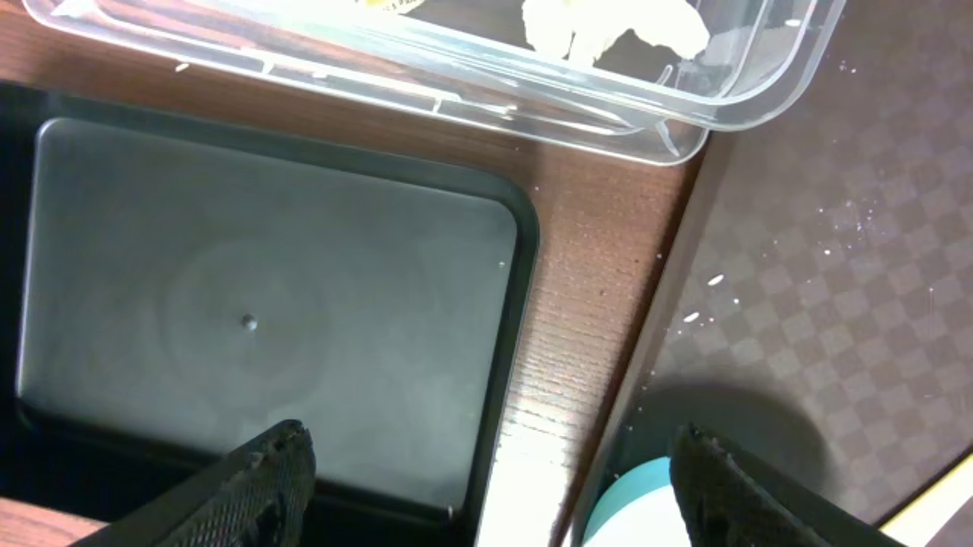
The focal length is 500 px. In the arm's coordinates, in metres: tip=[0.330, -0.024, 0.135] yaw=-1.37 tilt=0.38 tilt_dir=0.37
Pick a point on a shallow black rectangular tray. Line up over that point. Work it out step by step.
Shallow black rectangular tray: pixel (82, 470)
Where the gripper would land: (508, 322)
Error right in the picture ≈ -0.219 m
Error up in the picture ≈ -0.081 m
Picture right, in the arm's axes = (cos(yaw), sin(yaw)) = (cos(-1.37), sin(-1.37)) = (0.199, -0.980)
Picture up, in the arm's axes = (-sin(yaw), cos(yaw)) = (0.980, 0.199)
Move = error right · picture right + error up · picture up = -0.219 · (0.199, -0.980) + (-0.081) · (0.980, 0.199) = (-0.123, 0.199) m
Goal = tip + move = (0.330, -0.024) + (-0.123, 0.199) = (0.207, 0.175) m
Distance to move = √((-0.123)² + 0.199²) = 0.234 m
Lined up before the move (within 0.02 m)? 0.234 ≥ 0.02, so no
